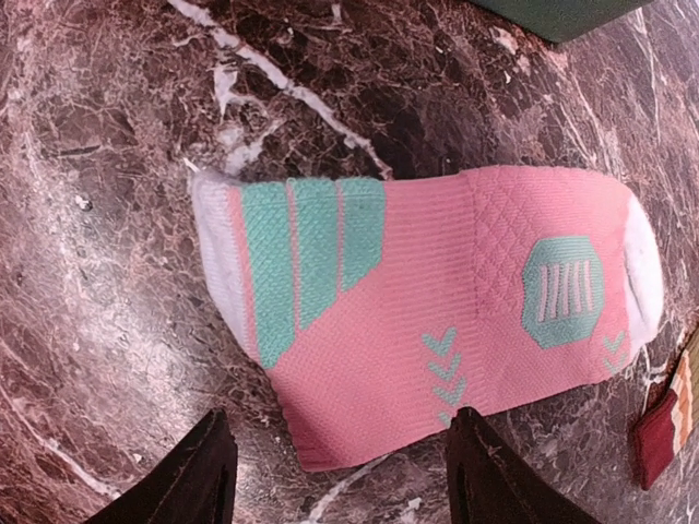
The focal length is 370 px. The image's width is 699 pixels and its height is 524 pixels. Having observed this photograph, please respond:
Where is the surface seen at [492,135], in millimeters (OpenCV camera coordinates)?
(64, -53, 143)

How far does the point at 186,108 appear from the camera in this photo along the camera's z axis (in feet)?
0.39

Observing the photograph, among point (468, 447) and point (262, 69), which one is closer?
point (468, 447)

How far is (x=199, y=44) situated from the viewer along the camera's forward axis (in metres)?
0.12

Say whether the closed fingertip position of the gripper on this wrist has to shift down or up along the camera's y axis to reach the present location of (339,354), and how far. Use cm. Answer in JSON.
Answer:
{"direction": "up", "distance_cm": 2.4}

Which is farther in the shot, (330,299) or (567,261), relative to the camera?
(567,261)

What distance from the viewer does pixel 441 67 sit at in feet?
0.45

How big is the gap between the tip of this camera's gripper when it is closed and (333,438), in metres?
0.01

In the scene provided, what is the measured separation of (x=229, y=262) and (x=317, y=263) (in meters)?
0.02

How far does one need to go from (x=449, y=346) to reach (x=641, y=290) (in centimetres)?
9.8

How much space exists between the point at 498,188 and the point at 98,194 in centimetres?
14.1

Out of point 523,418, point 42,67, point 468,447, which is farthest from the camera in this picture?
point 523,418

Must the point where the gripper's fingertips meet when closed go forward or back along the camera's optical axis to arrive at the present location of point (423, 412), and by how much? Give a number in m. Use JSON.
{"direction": "forward", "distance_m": 0.020}

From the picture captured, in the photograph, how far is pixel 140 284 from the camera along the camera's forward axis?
11.5 cm

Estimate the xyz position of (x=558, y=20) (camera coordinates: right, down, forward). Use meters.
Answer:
(0.100, -0.110, 0.126)

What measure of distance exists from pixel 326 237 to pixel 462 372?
0.07 meters

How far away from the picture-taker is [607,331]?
133mm

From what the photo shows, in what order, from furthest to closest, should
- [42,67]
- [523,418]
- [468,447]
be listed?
1. [523,418]
2. [42,67]
3. [468,447]

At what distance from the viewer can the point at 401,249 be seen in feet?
0.37

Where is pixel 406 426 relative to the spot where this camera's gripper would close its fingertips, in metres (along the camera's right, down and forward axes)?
(0.021, 0.001, 0.018)

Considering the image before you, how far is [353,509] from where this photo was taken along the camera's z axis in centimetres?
13.1

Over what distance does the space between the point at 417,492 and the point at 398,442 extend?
5.1 cm

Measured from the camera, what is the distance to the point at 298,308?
10.9 cm

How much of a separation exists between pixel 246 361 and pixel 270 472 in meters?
0.04

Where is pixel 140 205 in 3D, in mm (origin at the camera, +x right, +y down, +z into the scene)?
(-68, -19, 115)

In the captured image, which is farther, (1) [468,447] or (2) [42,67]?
(2) [42,67]

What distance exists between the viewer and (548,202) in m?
0.13
